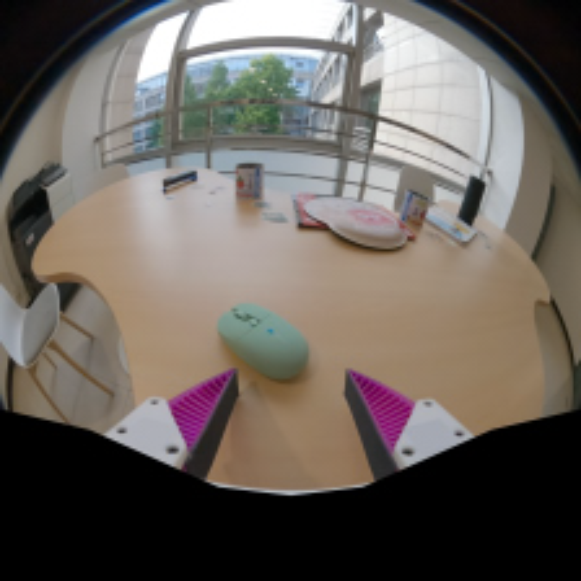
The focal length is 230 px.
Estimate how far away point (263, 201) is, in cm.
52.5
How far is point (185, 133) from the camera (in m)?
1.461
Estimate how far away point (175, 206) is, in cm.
48.6
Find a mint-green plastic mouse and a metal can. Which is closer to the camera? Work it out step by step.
Mint-green plastic mouse: at (268, 343), depth ≈ 19.9 cm
Metal can: at (250, 177), depth ≈ 48.5 cm
Comparison: 19.9 < 48.5
Closer to the camera: mint-green plastic mouse
